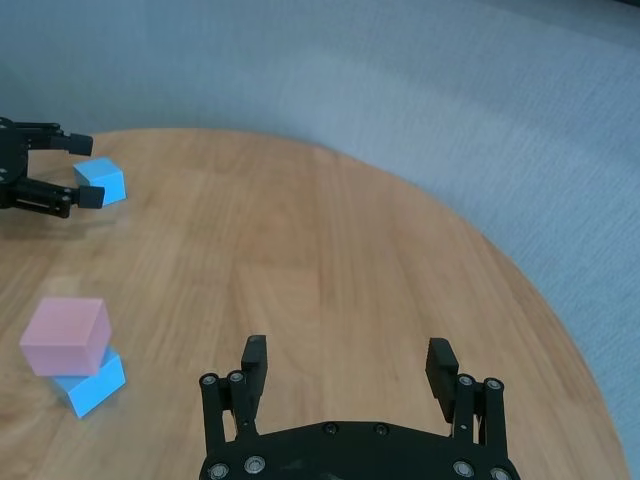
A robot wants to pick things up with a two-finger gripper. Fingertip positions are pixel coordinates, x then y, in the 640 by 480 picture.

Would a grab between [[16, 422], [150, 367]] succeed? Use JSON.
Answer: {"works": false, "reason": "slips"}

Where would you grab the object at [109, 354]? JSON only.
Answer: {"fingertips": [[9, 387], [136, 338]]}

